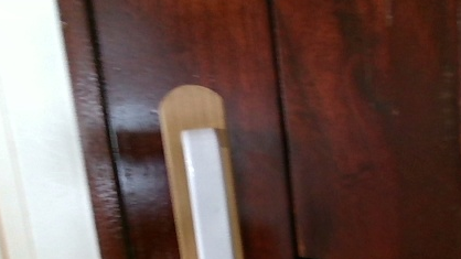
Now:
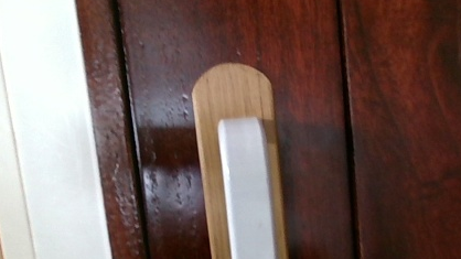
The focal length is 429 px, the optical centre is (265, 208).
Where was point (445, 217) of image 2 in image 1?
[361, 202]
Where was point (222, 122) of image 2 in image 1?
[184, 132]
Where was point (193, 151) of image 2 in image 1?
[161, 154]
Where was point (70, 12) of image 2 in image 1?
[57, 44]
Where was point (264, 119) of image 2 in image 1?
[218, 128]
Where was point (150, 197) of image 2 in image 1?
[128, 192]
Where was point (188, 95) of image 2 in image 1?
[156, 110]
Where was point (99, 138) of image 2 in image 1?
[84, 145]
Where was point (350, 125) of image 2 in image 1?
[285, 131]
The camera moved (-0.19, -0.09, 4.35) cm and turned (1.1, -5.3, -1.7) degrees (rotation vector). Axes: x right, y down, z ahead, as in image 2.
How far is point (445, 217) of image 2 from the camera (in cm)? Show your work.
Match in image 1: (361, 202)
Lens distortion: small
Corrected for the turn = (361, 202) rotated by (-1.1, 5.3, 1.7) degrees = (404, 214)
Shift in x = 404 − 445 = -41 px
Pixels from centre = 404 − 265 = 139 px
Depth = (focal length × move right − pixels from centre × move ahead) / shift = (429 × (-0.19) − 139 × 4.35) / (-41) = (-81.51 − 604.65) / (-41) = -686.16 / (-41) = 16.7 cm
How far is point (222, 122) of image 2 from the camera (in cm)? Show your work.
Match in image 1: (184, 132)
Lens distortion: small
Corrected for the turn = (184, 132) rotated by (-1.1, 5.3, 1.7) degrees = (227, 140)
Shift in y = 140 − 122 = 18 px
Pixels from centre = 140 − 208 = -68 px
Depth = (focal length × move down − pixels from centre × move ahead) / shift = (429 × (-0.09) − (-68) × 4.35) / 18 = (-38.61 − (-295.8)) / 18 = 257.19 / 18 = 14.3 cm
